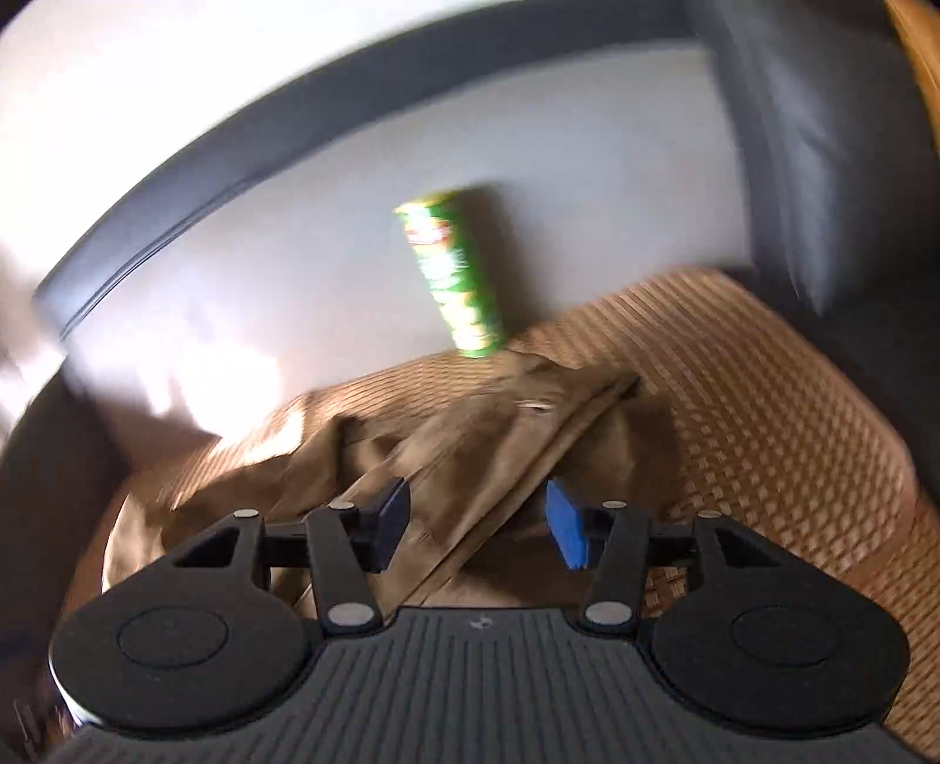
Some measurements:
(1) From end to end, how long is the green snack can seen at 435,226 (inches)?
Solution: 8.3in
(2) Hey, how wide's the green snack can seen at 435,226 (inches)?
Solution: 2.6in
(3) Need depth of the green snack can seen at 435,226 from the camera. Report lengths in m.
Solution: 0.503m
